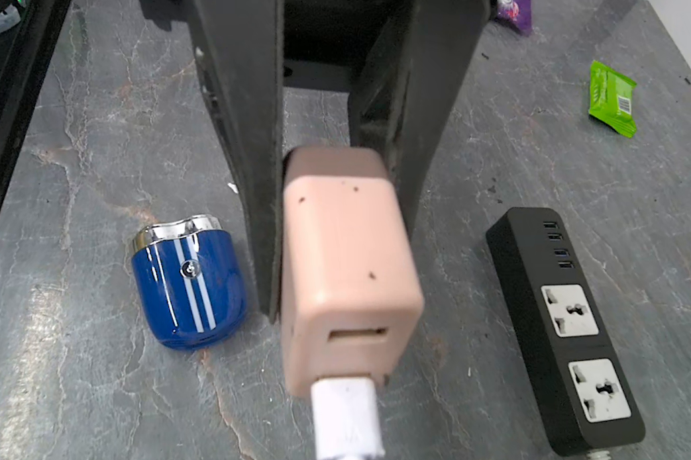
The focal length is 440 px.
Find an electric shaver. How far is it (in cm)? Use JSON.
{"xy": [188, 287], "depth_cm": 24.1}
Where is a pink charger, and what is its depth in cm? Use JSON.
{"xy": [352, 229], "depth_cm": 9.2}
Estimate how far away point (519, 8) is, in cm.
51.1
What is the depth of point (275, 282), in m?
0.108
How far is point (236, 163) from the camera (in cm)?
10.4
